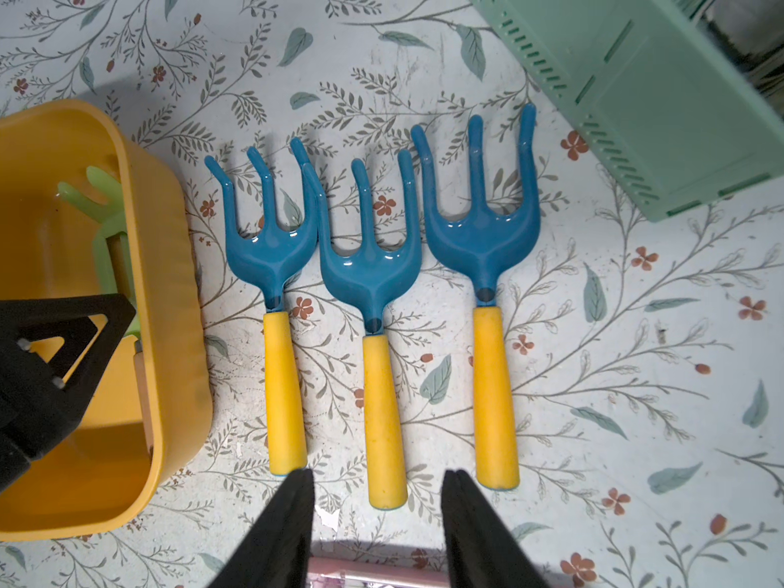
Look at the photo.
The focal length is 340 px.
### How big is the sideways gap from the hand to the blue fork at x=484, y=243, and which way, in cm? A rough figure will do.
6 cm right

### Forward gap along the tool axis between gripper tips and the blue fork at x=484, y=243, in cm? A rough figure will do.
Approximately 15 cm

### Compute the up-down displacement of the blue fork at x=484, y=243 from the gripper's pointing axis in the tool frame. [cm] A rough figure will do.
2 cm up

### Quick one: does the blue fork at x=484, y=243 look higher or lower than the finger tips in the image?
Higher

